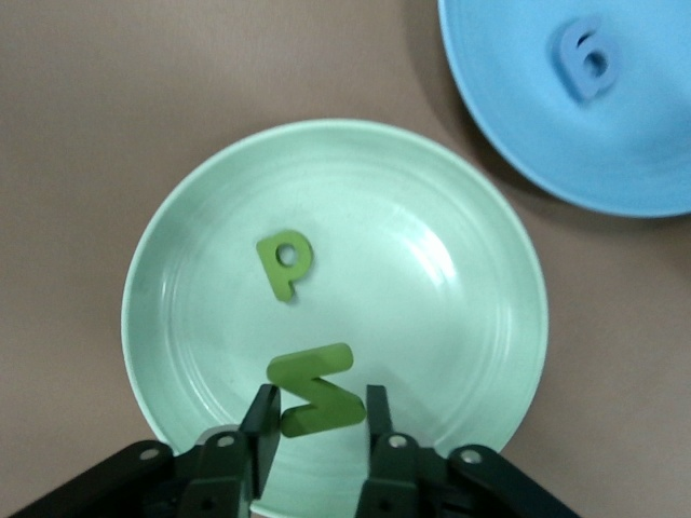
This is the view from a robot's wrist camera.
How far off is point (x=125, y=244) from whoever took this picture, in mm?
Estimated at 209 millimeters.
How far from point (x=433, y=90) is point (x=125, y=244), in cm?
About 17 centimeters apart.
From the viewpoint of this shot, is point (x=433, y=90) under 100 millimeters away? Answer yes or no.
No
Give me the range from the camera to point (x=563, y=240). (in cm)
About 22 centimeters.
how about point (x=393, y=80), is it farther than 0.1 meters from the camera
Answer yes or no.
Yes
